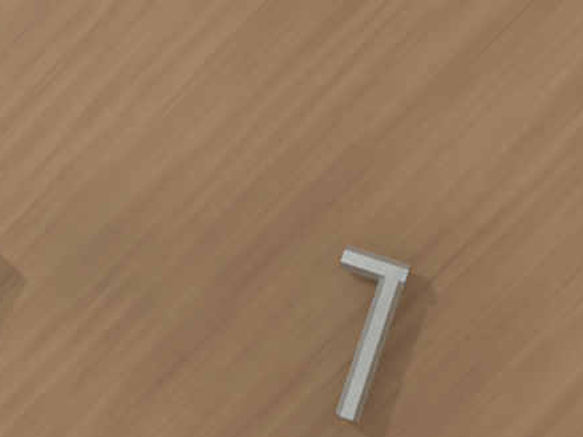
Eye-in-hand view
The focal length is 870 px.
[request] What's the range from the camera to the spot at pixel (559, 352) in inches? A rough figure will do.
[reply] 8 in
[request] Give an estimate of the distance between the hex key @ (373, 324) and the spot at pixel (539, 432). I need it in inches. A rough figure will do.
[reply] 2 in
[request] how far away is the spot at pixel (559, 352) from the spot at pixel (83, 271)
I need it in inches. A rough figure will do.
[reply] 5 in
[request] Need depth of the hex key @ (373, 324) from the camera. I need it in inches. A rough figure will do.
[reply] 8 in
